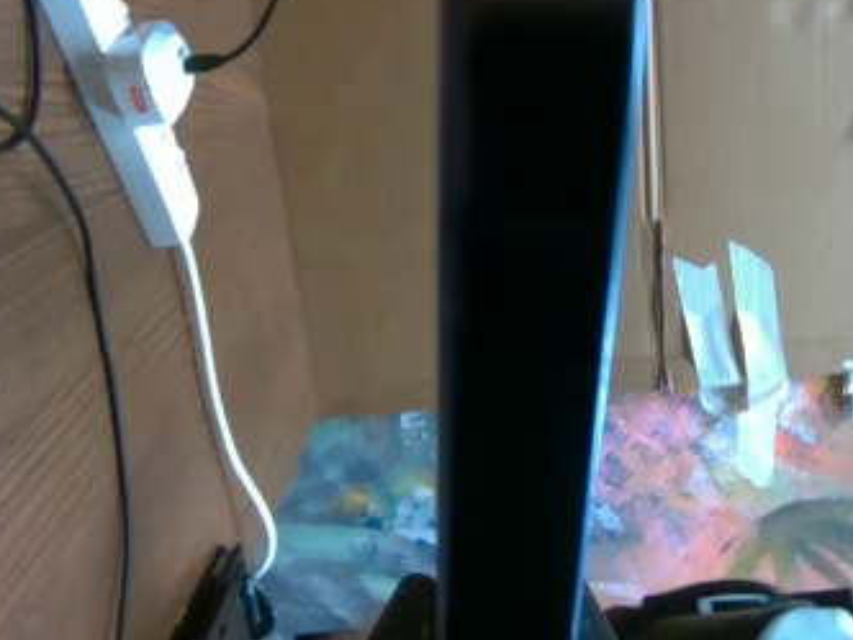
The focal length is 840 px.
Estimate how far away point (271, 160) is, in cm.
94.5
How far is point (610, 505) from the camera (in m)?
1.120
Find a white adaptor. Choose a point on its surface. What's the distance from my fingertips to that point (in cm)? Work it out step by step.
Where the fingertips would meet: at (455, 618), depth ≈ 9.5 cm
White adaptor: at (122, 55), depth ≈ 48.4 cm
Ahead = object depth - fingertip depth = 48.4 - 9.5 = 38.9 cm
Right of the fingertips ≈ -19.8 cm
Down from the fingertips ≈ -18.9 cm
Straight-line distance = sqrt(ahead^2 + right^2 + down^2) = sqrt(38.9^2 + (-19.8)^2 + (-18.9)^2) = 47.6 cm
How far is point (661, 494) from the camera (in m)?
1.114
